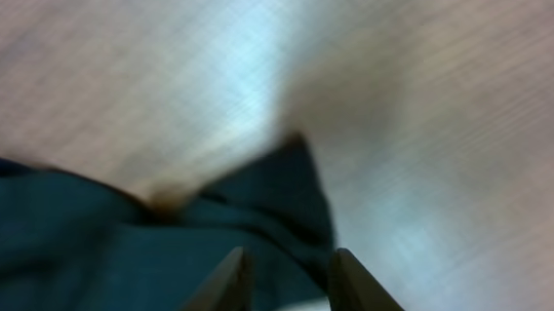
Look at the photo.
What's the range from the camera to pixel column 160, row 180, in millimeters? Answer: 236 millimeters.
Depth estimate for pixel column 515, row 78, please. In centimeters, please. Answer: 20.0 centimeters.
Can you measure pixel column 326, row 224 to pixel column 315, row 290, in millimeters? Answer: 52 millimeters.
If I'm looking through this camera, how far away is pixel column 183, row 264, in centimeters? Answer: 23.9 centimeters.
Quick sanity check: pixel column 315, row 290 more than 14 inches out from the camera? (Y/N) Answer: N.
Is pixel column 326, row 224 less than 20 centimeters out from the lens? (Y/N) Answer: N.
